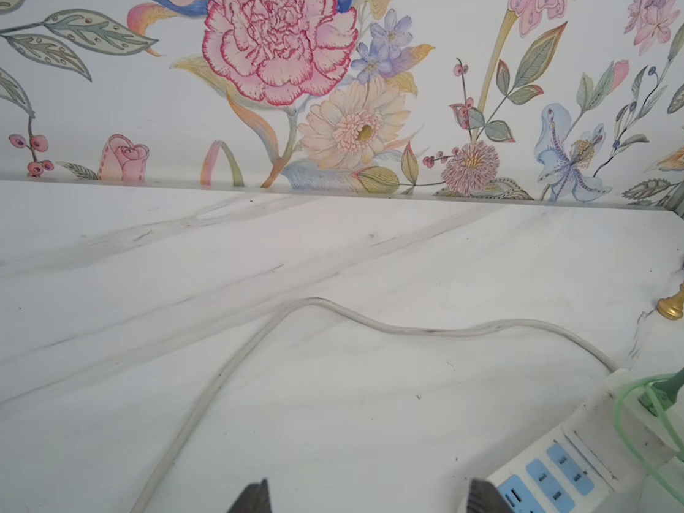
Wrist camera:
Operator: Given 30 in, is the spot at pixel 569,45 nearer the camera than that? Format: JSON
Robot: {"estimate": true}
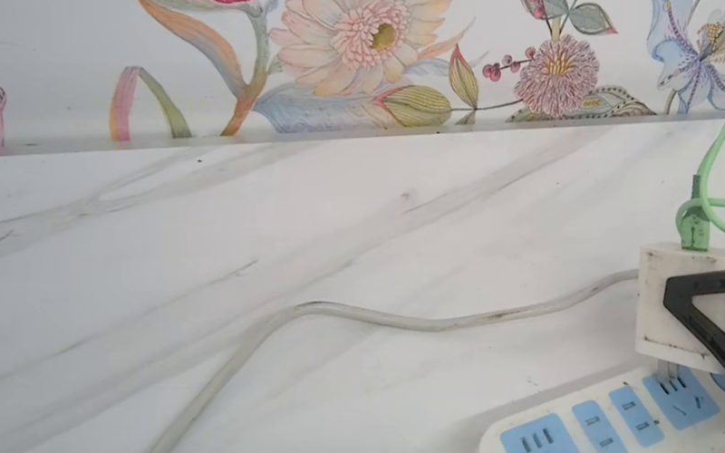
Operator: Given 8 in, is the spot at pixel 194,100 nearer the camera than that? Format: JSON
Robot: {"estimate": false}
